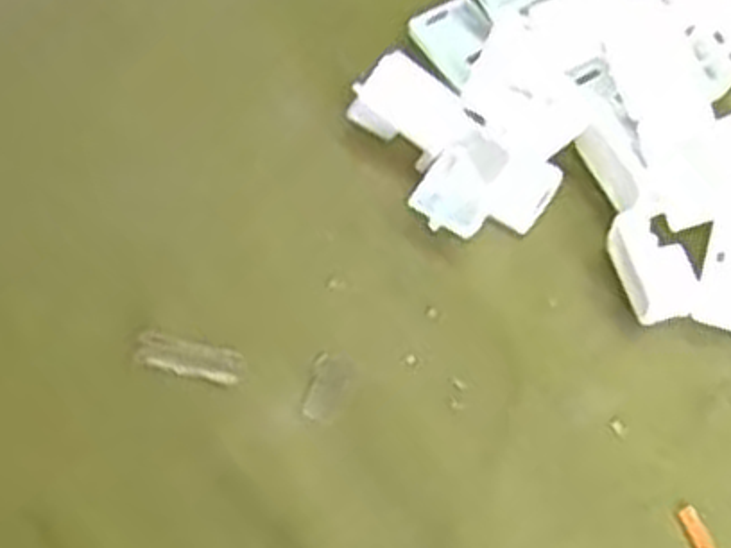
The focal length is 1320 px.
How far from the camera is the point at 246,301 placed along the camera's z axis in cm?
32.1

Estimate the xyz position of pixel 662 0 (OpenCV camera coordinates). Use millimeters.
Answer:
(77, -71, 350)

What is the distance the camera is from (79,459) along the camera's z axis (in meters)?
0.30

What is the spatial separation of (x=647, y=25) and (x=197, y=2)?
0.387ft

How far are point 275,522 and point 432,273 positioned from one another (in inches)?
2.89

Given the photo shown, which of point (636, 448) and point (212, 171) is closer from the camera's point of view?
point (636, 448)

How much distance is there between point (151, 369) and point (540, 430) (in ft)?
0.30

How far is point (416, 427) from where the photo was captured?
0.31 m

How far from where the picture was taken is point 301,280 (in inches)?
12.75

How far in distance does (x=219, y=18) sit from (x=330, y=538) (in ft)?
0.47

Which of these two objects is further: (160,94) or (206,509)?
(160,94)

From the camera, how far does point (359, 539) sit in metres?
0.30

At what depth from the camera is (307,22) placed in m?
0.36

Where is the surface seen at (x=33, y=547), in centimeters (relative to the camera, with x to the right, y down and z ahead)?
(-7.5, 6.1, 29.3)

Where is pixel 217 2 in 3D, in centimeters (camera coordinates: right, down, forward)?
(-3.9, -7.1, 35.8)

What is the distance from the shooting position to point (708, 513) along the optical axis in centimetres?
30.1

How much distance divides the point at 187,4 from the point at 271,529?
0.475 feet

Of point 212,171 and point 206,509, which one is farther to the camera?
point 212,171

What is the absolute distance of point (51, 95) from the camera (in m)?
0.34

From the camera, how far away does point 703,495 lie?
0.30 metres
